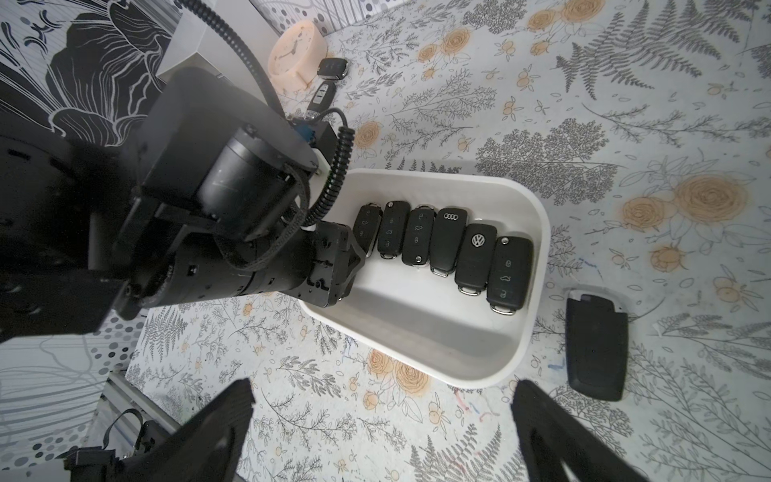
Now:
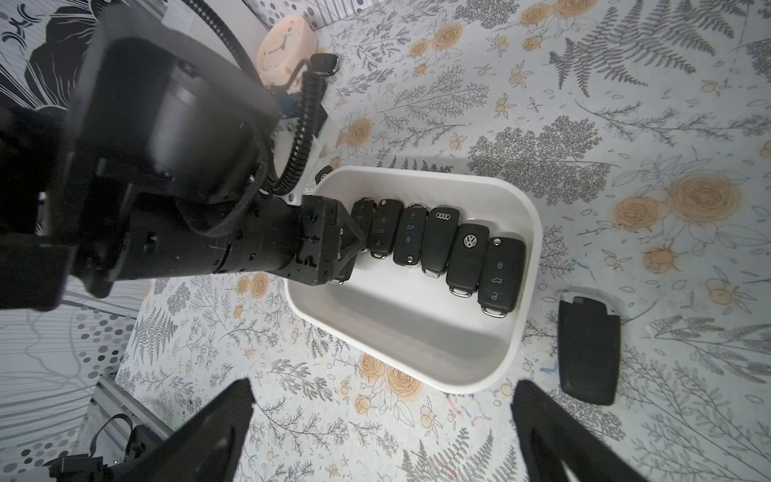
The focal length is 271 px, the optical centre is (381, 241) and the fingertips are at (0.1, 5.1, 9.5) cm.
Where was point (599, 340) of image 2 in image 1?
[606, 337]
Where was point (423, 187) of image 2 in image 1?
[431, 188]
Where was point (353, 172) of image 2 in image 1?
[362, 174]
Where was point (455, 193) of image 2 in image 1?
[463, 193]
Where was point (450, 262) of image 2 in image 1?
[459, 262]
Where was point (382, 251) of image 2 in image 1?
[392, 252]
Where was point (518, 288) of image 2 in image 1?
[527, 287]
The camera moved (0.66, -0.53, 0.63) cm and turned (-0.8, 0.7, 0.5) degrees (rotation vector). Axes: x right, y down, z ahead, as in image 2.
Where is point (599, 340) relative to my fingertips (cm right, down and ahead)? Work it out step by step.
Same point in image 1: (606, 337)
Lens distortion: small
Corrected for the turn = (606, 337) rotated by (0.8, -0.7, -0.5) degrees = (600, 330)
Parallax in y = 330 - 340 = -10 px
Pixels from centre = 330 - 241 = 89 px
Depth = (focal length * move down - pixels from centre * move ahead) / parallax = (271 * (-0.53) - 89 * 0.63) / (-10) = (-143.63 - 56.07) / (-10) = -199.7 / (-10) = 20.0 cm
Right of the camera: about 16.2 cm
Down from the camera: about 6.8 cm
From the fingertips = (right, down, depth) - fingertips = (16.2, 6.8, 20.0) - (0.1, 5.1, 9.5) = (16.1, 1.7, 10.5) cm
Between the fingers? no
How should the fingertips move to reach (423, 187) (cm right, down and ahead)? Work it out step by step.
Same point in image 1: (431, 188)
Lens distortion: small
Corrected for the turn = (431, 188) rotated by (0.8, -0.7, -0.5) degrees = (427, 184)
Parallax in x = 427 - 423 = 4 px, too small to triangulate
Estimated depth: about 27.6 cm
Right of the camera: about 4.3 cm
Down from the camera: about -5.1 cm
From the fingertips = (right, down, depth) - fingertips = (4.3, -5.1, 27.6) - (0.1, 5.1, 9.5) = (4.2, -10.2, 18.1) cm
Between the fingers? no
